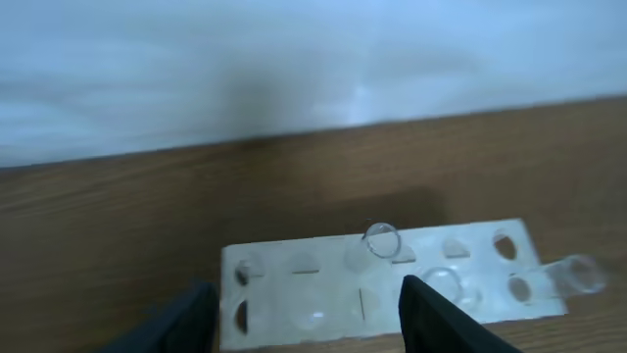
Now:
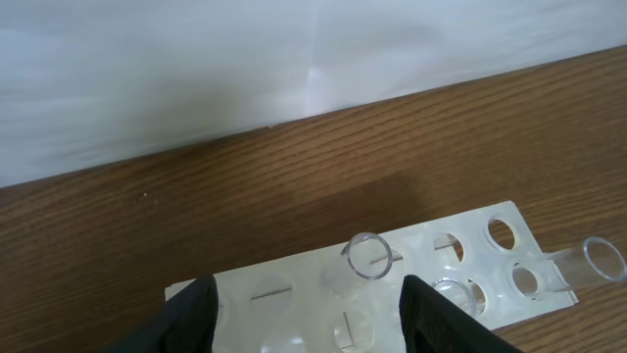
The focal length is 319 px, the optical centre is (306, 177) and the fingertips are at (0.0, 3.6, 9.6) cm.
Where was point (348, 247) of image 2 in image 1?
[367, 233]
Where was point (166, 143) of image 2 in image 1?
[228, 136]
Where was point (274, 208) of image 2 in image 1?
[310, 202]
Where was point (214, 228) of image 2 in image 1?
[258, 212]
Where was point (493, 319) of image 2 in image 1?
[486, 315]
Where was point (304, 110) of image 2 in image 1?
[347, 120]
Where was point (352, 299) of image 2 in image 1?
[367, 278]
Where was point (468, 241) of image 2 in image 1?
[474, 249]
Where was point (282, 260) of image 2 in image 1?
[314, 240]
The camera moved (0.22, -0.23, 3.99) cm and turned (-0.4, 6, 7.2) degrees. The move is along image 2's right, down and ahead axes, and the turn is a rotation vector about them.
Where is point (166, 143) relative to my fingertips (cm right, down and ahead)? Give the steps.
Match in image 1: (228, 136)
Lens distortion: small
Without the rotation = (228, 136) rotated by (0.4, -6, -7.2) degrees = (187, 145)
Parallax in x = 187 - 166 = 21 px
Pixels from centre = 187 - 306 = -119 px
Depth = (focal length · move right - pixels from centre · move ahead) / parallax = (319 · 0.22 - (-119) · 3.99) / 21 = (70.18 - (-474.81)) / 21 = 544.99 / 21 = 26.0 cm
Right of the camera = (x - centre x) · depth / focal length = (166 - 306) · 26.0 / 319 = -11.4 cm
Down from the camera = (y - centre y) · depth / focal length = (143 - 177) · 26.0 / 319 = -2.8 cm
Offset = (right, down, depth) - fingertips = (-11.4, -2.8, 26.0) - (0.0, 3.6, 9.6) = (-11.4, -6.4, 16.4) cm
Would closing now pinch that exact spot? no
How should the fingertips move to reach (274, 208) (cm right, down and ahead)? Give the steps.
Match in image 1: (310, 202)
Lens distortion: small
Without the rotation = (310, 202) rotated by (0.4, -6, -7.2) degrees = (280, 201)
Parallax in y = 201 - 208 = -7 px, too small to triangulate
Depth ≈ 25.4 cm
Right of the camera = (x - centre x) · depth / focal length = (274 - 306) · 25.4 / 319 = -2.5 cm
Down from the camera = (y - centre y) · depth / focal length = (208 - 177) · 25.4 / 319 = 2.5 cm
Offset = (right, down, depth) - fingertips = (-2.5, 2.5, 25.4) - (0.0, 3.6, 9.6) = (-2.5, -1.1, 15.8) cm
Would closing now pinch that exact spot? no
